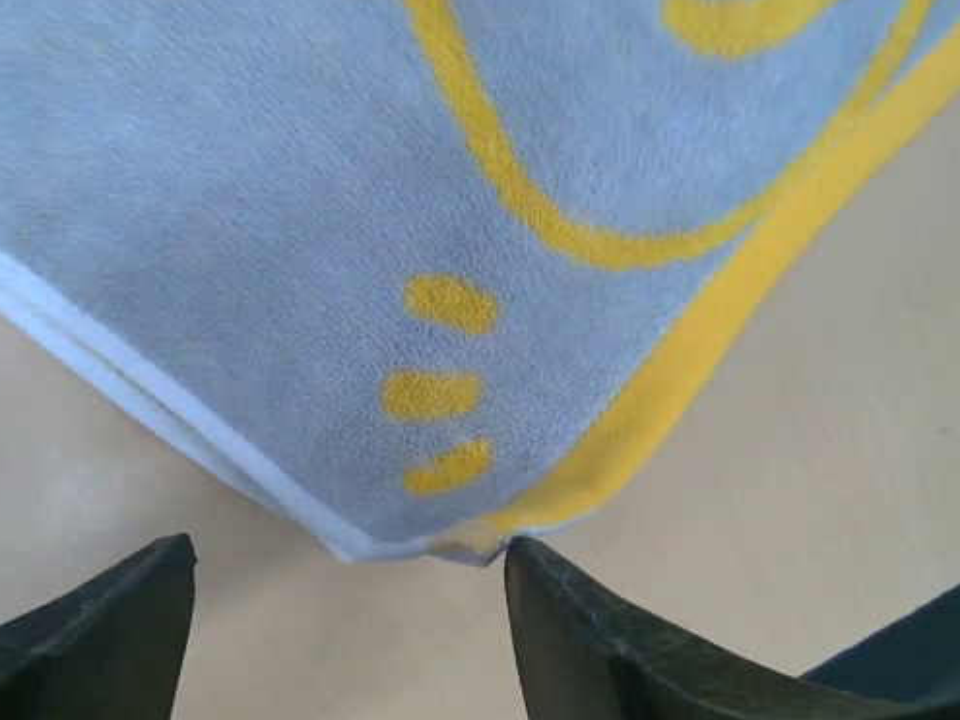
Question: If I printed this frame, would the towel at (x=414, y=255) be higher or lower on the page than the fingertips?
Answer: In the frame, the towel at (x=414, y=255) appears higher than the fingertips.

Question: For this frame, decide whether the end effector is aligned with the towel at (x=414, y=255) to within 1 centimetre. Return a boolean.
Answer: False

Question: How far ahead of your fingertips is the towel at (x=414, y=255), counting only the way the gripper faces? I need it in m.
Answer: 0.054 metres ahead.

